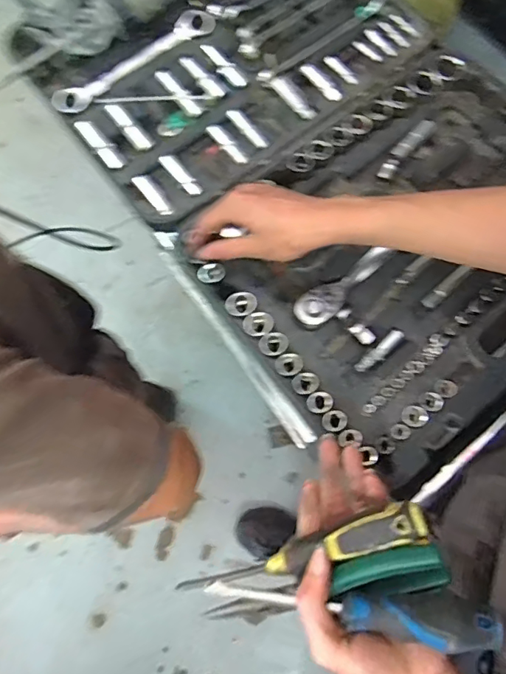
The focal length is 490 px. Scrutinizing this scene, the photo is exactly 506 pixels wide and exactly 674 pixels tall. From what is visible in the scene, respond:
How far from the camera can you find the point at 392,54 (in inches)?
24.47

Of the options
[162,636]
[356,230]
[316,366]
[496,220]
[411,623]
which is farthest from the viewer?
[162,636]

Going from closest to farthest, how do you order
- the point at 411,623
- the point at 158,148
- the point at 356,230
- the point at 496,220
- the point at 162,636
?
the point at 411,623 < the point at 496,220 < the point at 356,230 < the point at 158,148 < the point at 162,636

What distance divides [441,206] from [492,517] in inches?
11.34

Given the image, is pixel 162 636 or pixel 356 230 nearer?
pixel 356 230

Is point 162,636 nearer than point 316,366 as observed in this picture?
No

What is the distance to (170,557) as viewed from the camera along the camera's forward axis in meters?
1.515

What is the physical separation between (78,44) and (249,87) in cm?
22.5

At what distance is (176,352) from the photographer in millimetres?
1652

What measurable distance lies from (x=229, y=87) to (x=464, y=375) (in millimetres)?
457

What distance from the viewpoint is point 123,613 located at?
150.3cm

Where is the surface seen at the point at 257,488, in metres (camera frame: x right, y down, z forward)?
(0.019, 0.435, 1.540)

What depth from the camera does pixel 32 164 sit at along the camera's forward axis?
1953mm

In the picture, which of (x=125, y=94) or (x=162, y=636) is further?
(x=162, y=636)

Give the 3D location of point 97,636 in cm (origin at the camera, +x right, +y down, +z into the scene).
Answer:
(-41.0, 78.9, 149.5)

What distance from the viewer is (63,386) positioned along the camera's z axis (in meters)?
0.360

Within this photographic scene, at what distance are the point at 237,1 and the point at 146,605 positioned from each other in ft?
4.903

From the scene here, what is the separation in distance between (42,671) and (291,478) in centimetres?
81.4

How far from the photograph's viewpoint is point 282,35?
25.13 inches

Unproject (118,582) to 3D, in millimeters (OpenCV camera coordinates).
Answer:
(-362, 659, 1501)

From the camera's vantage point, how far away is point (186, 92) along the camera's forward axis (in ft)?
2.003

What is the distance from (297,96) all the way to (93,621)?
1.468 m

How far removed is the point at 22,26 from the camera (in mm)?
603
